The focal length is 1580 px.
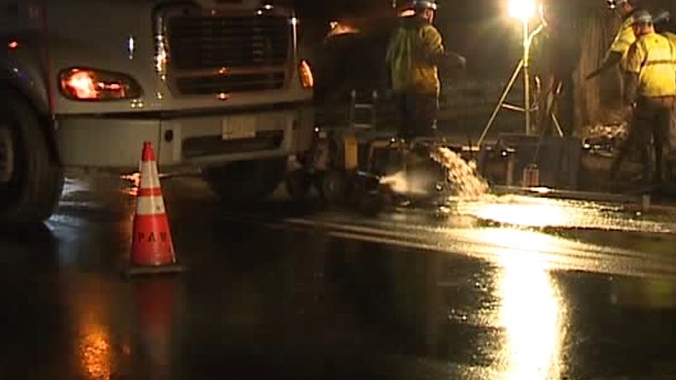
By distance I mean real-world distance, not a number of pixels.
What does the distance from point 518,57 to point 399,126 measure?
10.3 m

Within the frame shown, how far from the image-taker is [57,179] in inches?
484

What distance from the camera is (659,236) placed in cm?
1215

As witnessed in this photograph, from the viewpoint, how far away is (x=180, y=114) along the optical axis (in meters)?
12.1

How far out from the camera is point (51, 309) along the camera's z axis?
9.47 meters

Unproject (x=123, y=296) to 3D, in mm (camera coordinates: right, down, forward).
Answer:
(-1315, 650, 9899)

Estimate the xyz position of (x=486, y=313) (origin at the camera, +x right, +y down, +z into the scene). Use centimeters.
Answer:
(86, 72, 918)

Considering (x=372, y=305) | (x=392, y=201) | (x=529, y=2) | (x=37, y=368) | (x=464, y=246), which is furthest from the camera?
(x=529, y=2)

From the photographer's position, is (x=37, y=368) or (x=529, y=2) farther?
(x=529, y=2)

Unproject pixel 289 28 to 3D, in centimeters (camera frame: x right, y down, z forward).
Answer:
(-39, -132, 1290)

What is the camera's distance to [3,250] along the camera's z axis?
11713 mm

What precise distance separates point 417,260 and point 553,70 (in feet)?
21.5

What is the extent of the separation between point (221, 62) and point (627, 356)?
5.30 metres

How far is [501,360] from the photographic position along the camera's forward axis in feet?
26.3

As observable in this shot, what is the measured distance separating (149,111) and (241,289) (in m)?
2.34

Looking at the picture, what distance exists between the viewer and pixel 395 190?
14192 millimetres

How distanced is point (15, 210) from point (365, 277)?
3340mm

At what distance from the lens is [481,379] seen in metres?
7.62

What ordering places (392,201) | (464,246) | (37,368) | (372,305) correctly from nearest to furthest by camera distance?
1. (37,368)
2. (372,305)
3. (464,246)
4. (392,201)

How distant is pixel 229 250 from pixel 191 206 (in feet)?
8.59

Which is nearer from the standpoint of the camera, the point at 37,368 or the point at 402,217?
the point at 37,368

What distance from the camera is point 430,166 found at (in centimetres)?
1431
